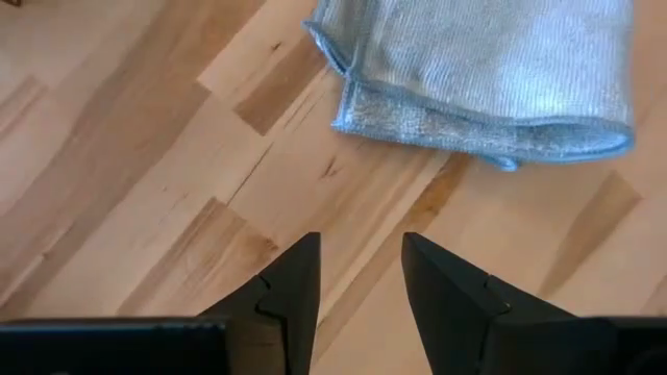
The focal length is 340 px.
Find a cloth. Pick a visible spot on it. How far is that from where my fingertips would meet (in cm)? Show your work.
Where the fingertips would meet: pixel (367, 249), depth ≈ 11.0 cm
Cloth: pixel (490, 78), depth ≈ 17.9 cm
Ahead = object depth - fingertip depth = 17.9 - 11.0 = 6.9 cm
Right of the fingertips ≈ 7.2 cm
Down from the fingertips ≈ -7.9 cm
Total distance = √(ahead² + right² + down²) = √(6.9² + 7.2² + (-7.9)²) = 12.7 cm
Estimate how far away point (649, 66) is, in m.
0.223
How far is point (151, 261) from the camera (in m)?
0.167
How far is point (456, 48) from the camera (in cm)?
17.9
